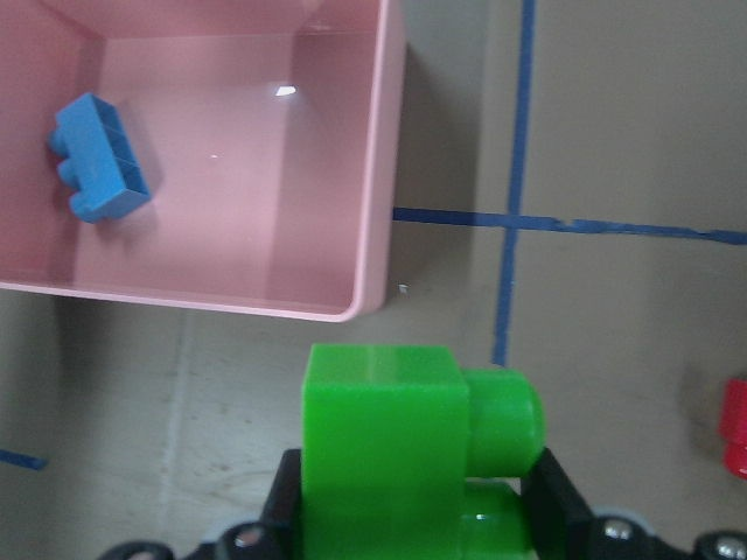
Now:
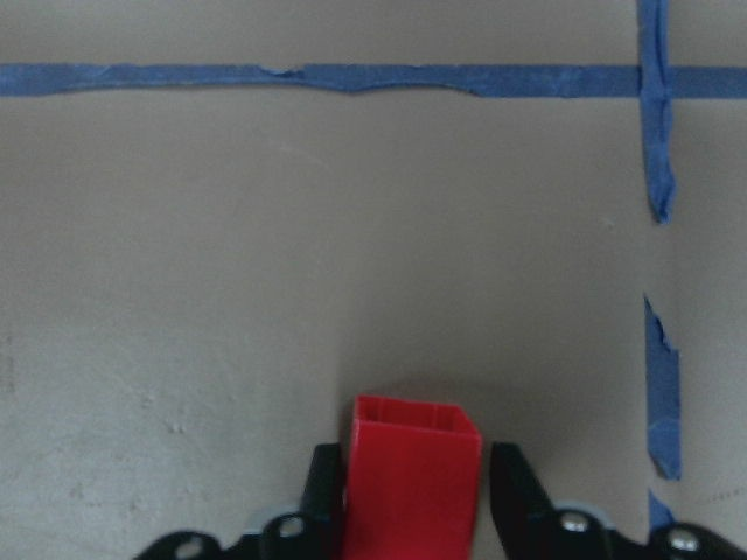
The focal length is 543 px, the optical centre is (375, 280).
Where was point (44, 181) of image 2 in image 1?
[587, 268]
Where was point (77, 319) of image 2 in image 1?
[596, 327]
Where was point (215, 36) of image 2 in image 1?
[669, 213]
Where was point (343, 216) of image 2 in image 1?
[725, 296]
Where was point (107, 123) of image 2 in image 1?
[617, 246]
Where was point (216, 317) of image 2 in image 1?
[660, 334]
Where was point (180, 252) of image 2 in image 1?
[645, 304]
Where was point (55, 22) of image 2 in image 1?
[597, 202]
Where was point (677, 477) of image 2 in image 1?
out of view
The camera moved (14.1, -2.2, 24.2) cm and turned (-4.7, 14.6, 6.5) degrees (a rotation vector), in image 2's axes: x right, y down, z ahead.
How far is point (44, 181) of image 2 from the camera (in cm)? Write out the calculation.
Match in image 1: (587, 268)
Lens distortion: small
With the camera's turn undone = (587, 268) rotated by (4.7, -14.6, -6.5) degrees = (435, 210)
Parallax in x = 435 - 44 = 391 px
Pixels from centre = 435 - 375 = 60 px
Depth = (focal length * move right - pixels from centre * move ahead) / parallax = (543 * 14.1 - 60 * 24.2) / 391 = (7656.3 - 1452) / 391 = 6204.3 / 391 = 15.9 cm
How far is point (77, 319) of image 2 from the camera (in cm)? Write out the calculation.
Match in image 1: (596, 327)
Lens distortion: small
With the camera's turn undone = (596, 327) rotated by (4.7, -14.6, -6.5) degrees = (448, 265)
Parallax in x = 448 - 77 = 371 px
Pixels from centre = 448 - 375 = 73 px
Depth = (focal length * move right - pixels from centre * move ahead) / parallax = (543 * 14.1 - 73 * 24.2) / 371 = (7656.3 - 1766.6) / 371 = 5889.7 / 371 = 15.9 cm
